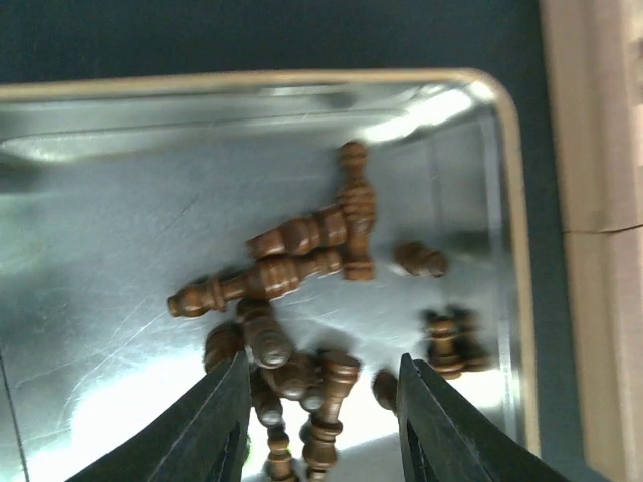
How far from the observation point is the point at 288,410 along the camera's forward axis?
0.563 feet

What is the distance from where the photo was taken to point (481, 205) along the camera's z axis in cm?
15.0

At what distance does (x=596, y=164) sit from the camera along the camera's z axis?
7.38 inches

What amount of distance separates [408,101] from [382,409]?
0.450 feet

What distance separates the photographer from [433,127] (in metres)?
0.17

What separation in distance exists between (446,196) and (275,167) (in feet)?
0.25

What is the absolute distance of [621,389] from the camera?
0.655ft

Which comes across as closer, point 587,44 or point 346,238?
point 346,238

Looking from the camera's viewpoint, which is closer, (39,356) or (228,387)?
(228,387)

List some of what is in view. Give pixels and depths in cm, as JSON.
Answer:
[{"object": "gold-rimmed rectangular metal tin", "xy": [482, 89], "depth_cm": 12.7}]

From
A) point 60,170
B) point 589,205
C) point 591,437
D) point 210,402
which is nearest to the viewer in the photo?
point 210,402

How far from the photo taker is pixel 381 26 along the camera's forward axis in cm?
17.5

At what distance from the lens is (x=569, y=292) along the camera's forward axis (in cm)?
21.5

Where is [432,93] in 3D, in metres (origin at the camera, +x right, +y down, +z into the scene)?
(0.038, -0.052, 0.136)

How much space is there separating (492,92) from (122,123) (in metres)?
0.13

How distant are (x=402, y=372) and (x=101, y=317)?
118mm

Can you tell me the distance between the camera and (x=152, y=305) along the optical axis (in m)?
0.15

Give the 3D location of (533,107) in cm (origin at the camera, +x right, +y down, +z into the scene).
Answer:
(10.8, -6.9, 20.0)
